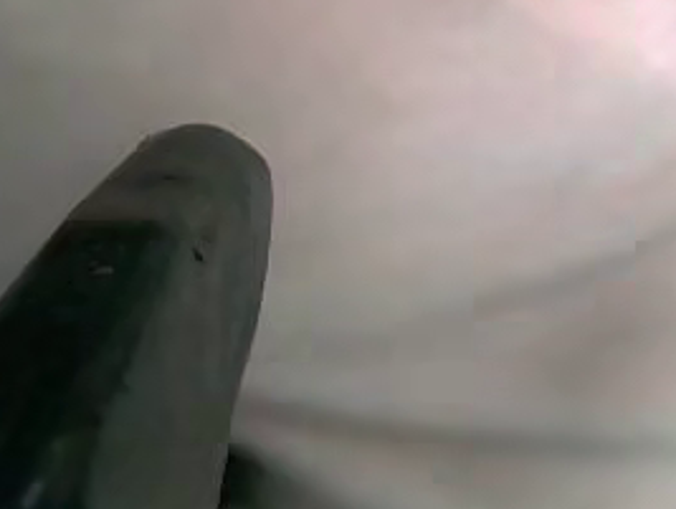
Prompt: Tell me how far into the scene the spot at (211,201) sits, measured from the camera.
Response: About 8.5 centimetres.

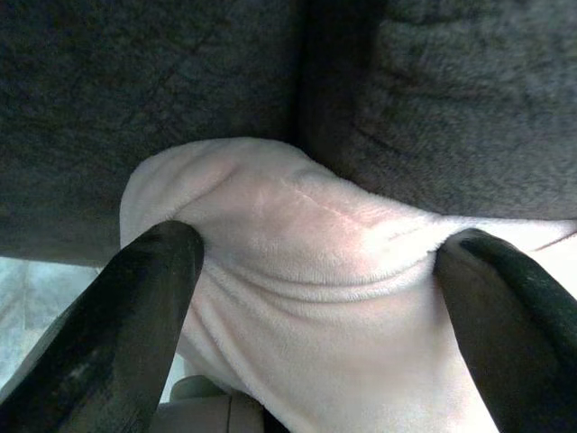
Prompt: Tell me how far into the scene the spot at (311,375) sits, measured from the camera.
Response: About 10.1 centimetres.

